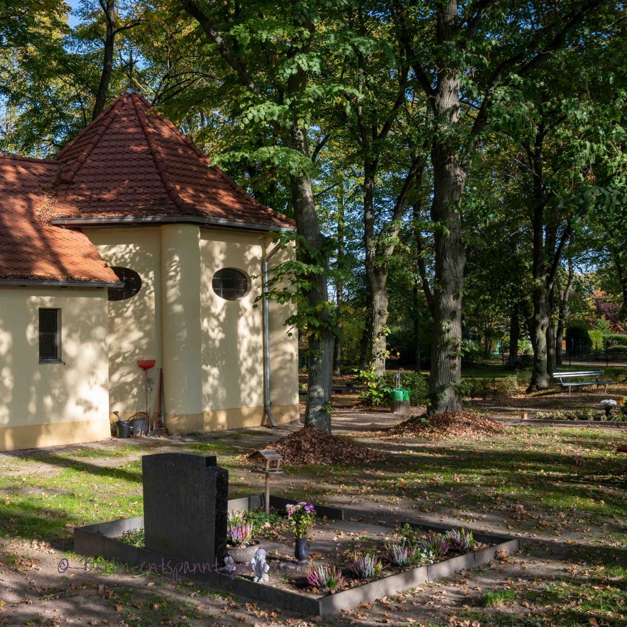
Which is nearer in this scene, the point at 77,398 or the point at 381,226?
the point at 77,398

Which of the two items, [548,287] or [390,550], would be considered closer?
[390,550]

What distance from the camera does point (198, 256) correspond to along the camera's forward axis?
17.5 metres

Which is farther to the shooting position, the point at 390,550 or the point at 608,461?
the point at 608,461

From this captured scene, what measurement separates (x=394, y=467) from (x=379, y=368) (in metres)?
11.8

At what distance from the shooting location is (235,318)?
60.6ft

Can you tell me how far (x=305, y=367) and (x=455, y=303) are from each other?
29.9m

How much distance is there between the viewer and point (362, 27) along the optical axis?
73.3ft

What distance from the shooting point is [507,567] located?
719 cm

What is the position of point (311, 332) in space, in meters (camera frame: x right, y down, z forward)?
(-0.03, 0.38, 14.13)

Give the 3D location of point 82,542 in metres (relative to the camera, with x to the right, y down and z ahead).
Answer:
(-2.53, 2.51, 7.69)

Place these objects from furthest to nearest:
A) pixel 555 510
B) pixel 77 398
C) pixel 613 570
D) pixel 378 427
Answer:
pixel 378 427 > pixel 77 398 > pixel 555 510 > pixel 613 570

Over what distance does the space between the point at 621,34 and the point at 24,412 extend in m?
16.3

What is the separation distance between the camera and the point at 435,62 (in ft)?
57.0

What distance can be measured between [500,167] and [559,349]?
22.3 meters

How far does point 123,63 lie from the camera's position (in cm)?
3180

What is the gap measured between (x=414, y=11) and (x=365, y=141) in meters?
6.08

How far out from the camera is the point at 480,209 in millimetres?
18109

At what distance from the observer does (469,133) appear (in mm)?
16203

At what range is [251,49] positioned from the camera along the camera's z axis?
16.5 metres

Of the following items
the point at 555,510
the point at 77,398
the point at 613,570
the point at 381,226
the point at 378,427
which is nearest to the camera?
the point at 613,570

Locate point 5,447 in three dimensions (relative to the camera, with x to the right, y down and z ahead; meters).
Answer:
(-6.53, 2.84, 14.90)

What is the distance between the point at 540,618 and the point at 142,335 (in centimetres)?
1337
